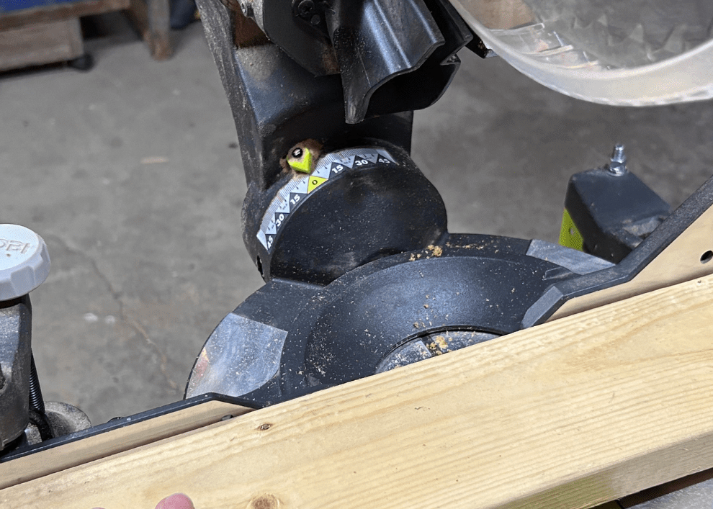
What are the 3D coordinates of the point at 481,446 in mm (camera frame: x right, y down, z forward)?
(95, 146, 817)

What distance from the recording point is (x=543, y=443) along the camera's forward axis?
0.82m

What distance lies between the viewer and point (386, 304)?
1.07m

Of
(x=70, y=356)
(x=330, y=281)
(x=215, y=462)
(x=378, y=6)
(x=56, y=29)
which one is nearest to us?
(x=215, y=462)

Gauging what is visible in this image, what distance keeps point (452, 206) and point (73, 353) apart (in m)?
1.00

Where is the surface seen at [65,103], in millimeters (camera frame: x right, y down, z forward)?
(-808, -418, 3004)

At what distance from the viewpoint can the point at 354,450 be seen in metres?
0.81

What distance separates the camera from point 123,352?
7.63 ft

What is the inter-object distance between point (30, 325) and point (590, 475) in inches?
17.4

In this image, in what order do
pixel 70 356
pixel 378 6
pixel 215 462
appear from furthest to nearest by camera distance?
pixel 70 356
pixel 378 6
pixel 215 462

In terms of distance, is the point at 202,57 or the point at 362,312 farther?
the point at 202,57

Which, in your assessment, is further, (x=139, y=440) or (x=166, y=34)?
(x=166, y=34)

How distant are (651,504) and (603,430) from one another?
0.11 metres

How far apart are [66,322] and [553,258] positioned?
1487mm

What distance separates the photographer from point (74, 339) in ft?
7.68

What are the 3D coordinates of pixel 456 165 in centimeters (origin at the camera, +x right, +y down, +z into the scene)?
(27, -24, 287)

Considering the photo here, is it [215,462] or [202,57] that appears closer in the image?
[215,462]

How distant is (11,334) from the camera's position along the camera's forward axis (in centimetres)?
82

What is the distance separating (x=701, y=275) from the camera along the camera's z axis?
1018 millimetres

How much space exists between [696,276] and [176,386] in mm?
1439

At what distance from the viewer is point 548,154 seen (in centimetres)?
292

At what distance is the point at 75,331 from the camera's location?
92.8 inches

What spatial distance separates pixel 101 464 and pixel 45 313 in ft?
5.44
